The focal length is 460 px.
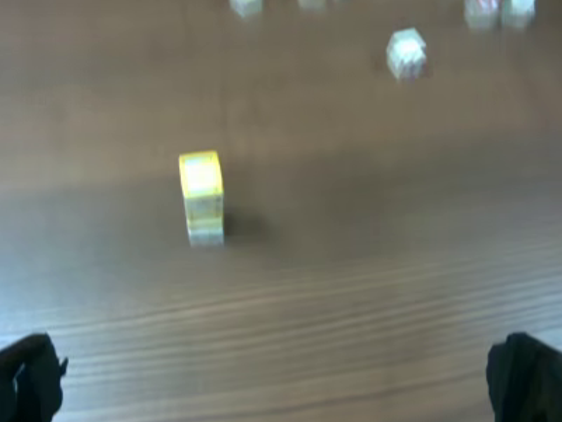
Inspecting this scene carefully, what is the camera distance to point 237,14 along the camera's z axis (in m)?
0.557

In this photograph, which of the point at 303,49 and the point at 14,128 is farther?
the point at 303,49

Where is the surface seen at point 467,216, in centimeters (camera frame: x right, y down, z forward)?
(18.6, 0.5, 45.3)

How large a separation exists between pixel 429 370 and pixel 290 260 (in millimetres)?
149

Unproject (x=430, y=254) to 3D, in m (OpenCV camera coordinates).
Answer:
(0.142, 0.041, 0.431)

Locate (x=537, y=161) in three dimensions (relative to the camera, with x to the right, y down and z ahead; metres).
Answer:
(0.281, -0.054, 0.493)

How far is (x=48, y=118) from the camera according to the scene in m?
0.464

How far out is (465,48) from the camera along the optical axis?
22.29 inches

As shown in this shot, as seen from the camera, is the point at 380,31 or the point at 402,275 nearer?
the point at 402,275

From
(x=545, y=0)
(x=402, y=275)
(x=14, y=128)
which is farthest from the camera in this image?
(x=545, y=0)

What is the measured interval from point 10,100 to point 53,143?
0.254 feet

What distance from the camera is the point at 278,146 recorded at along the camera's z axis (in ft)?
1.547

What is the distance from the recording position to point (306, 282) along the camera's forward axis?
407 millimetres

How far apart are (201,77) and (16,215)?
23.4 cm

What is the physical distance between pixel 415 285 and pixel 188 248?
0.208 m

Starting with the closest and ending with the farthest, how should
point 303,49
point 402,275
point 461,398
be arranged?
point 461,398 → point 402,275 → point 303,49

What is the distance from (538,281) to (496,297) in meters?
0.049

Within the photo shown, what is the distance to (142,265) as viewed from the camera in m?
0.401

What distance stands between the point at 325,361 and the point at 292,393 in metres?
0.038

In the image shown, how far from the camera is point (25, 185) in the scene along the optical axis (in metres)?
0.427

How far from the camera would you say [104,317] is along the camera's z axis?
0.378 metres

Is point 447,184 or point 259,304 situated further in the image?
point 447,184

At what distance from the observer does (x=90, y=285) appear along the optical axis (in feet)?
1.277
